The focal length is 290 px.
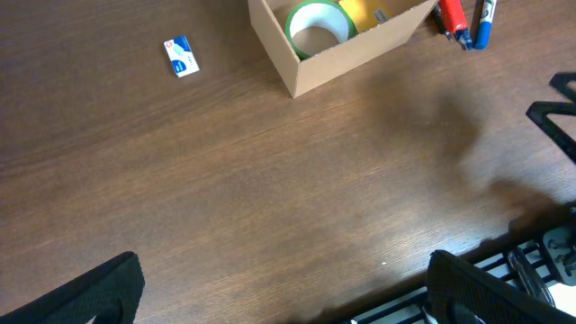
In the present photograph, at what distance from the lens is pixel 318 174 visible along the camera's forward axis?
1.302 feet

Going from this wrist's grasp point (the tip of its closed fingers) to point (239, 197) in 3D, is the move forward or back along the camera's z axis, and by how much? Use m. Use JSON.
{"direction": "forward", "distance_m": 0.294}

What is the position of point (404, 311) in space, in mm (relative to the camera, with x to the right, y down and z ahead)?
(141, 182, 353)

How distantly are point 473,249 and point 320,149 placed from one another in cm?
24.4

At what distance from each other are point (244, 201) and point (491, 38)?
0.440 m

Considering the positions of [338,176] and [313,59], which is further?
[338,176]

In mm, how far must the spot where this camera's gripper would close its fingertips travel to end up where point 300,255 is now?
298

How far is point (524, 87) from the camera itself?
16.76 inches

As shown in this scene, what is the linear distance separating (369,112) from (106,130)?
36.6cm

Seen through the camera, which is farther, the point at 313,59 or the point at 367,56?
the point at 367,56

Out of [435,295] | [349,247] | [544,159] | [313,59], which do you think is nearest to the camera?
[435,295]

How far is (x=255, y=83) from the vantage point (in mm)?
416

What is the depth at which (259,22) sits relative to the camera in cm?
37.9

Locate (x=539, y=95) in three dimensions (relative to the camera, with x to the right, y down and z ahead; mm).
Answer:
(368, -98, 424)

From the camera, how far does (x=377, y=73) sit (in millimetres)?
423

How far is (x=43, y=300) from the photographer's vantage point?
0.063 meters

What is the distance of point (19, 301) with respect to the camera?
0.361 m

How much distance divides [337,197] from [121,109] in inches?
12.68

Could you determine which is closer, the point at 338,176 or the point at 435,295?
the point at 435,295

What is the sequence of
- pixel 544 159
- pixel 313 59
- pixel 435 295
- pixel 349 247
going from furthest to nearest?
pixel 544 159 > pixel 349 247 > pixel 313 59 > pixel 435 295

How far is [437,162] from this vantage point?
404 millimetres

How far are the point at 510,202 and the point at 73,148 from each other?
0.603m

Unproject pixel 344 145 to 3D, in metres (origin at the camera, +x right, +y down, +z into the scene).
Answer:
(0.077, -0.024, 0.404)

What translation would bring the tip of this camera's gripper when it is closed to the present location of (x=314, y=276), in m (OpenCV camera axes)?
(0.034, 0.113, 0.280)

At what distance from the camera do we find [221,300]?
1.208 ft

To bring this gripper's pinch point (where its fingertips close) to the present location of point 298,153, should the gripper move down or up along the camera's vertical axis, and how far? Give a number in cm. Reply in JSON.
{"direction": "up", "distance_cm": 4.6}

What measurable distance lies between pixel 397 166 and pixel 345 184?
3.06 inches
